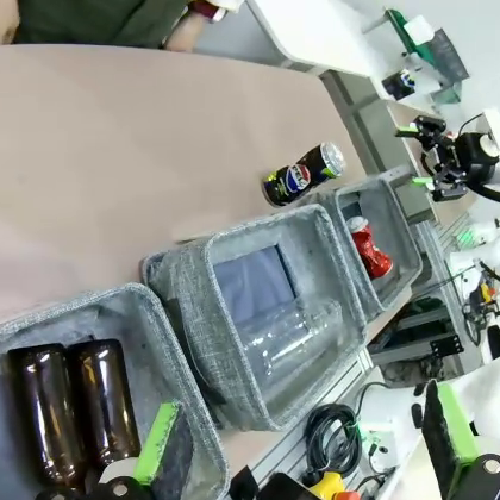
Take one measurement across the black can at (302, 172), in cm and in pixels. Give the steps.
True span ≈ 4.7 cm
Opposite edges: (297, 162), (311, 188)
Span in pixels = √((311 - 297)² + (188 - 162)²) = 30 px
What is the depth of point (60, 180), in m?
0.442
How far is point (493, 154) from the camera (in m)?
0.586
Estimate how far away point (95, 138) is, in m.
0.488
